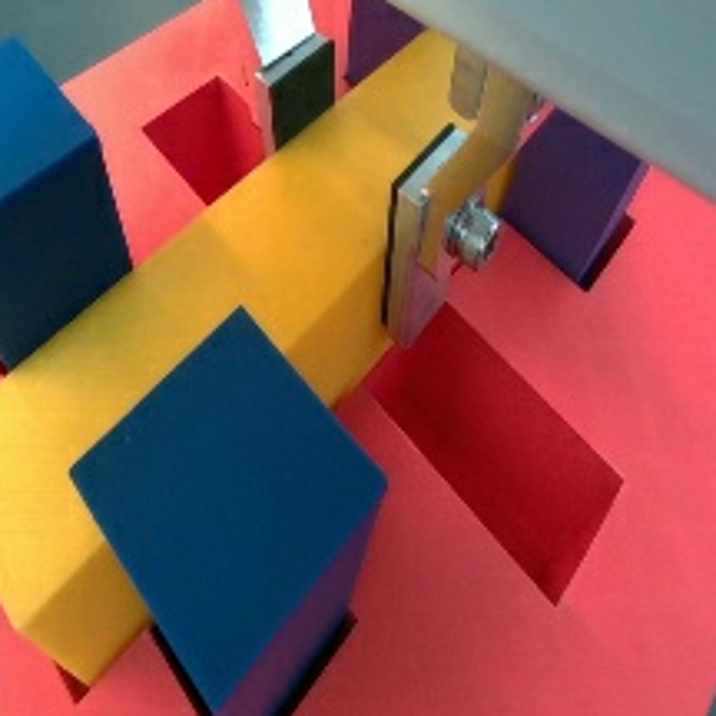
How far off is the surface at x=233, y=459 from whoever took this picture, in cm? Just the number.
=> 6.9
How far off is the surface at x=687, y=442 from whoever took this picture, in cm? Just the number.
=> 14.3
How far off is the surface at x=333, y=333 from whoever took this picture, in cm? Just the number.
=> 11.8
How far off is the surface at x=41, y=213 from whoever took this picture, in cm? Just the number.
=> 9.0
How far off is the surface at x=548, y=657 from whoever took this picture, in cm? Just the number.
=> 11.5
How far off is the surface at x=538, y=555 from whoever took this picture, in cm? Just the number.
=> 17.2
